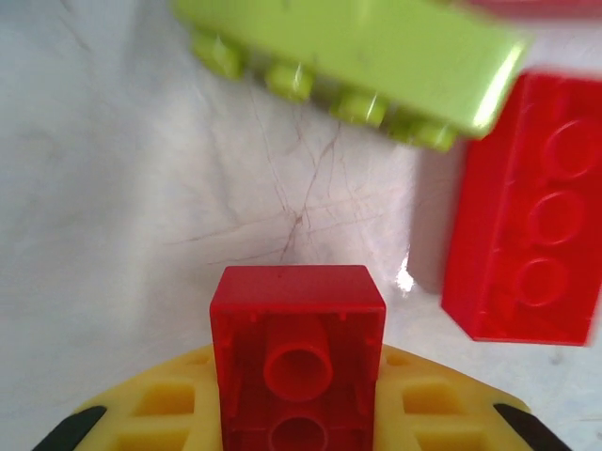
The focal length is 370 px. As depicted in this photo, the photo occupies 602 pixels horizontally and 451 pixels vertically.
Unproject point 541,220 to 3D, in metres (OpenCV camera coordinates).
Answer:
(0.058, -0.002, 0.086)

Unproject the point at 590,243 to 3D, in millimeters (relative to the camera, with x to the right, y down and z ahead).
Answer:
(71, 4, 89)

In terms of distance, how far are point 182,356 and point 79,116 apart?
6.8 centimetres

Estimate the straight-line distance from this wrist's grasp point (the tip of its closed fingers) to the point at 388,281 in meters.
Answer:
0.04

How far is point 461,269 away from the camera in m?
0.10

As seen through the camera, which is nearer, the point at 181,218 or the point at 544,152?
the point at 544,152

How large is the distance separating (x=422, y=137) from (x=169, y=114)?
64 millimetres

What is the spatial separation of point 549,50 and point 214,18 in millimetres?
90

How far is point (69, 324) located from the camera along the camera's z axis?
0.11m

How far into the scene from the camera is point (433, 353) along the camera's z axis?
118mm

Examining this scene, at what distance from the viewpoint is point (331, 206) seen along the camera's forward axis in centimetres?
10.5

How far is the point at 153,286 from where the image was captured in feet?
0.35

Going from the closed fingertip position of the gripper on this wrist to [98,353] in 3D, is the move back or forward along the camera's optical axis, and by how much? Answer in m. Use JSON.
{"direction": "forward", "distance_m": 0.019}

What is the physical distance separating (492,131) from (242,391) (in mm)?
81

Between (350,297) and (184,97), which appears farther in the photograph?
(184,97)

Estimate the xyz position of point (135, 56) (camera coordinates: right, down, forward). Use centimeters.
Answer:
(-4.1, -4.4, 9.4)

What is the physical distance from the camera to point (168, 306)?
110 millimetres

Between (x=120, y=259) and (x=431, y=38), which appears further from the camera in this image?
(x=120, y=259)

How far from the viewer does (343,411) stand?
0.06 metres

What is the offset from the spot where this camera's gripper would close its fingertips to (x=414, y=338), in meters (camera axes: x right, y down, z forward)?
(0.037, 0.000, 0.024)

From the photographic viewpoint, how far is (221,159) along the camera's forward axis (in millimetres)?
101

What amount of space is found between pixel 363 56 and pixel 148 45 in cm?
5.8

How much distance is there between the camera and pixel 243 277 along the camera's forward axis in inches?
2.96

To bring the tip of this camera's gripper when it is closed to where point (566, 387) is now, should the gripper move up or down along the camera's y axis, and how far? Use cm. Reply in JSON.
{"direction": "down", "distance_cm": 2.0}

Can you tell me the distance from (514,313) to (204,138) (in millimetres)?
91
